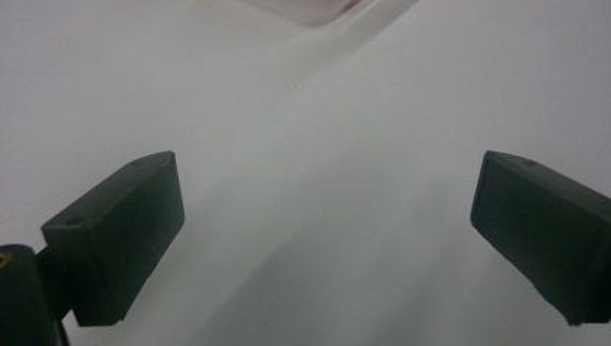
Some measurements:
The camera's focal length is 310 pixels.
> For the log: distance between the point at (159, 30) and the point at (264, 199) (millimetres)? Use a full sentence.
The segment joining the point at (159, 30) and the point at (264, 199) has a length of 173 millimetres.
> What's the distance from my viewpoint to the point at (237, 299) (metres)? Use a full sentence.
Along the camera's viewing axis, the point at (237, 299) is 0.115 metres out.
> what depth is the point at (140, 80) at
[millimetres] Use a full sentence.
The depth of the point at (140, 80) is 197 millimetres.
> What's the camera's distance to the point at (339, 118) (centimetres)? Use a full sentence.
The point at (339, 118) lies at roughly 16.5 centimetres from the camera.
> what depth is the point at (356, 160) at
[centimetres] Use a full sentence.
The range from the camera to the point at (356, 160) is 14.8 centimetres.
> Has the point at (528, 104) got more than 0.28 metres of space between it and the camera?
No
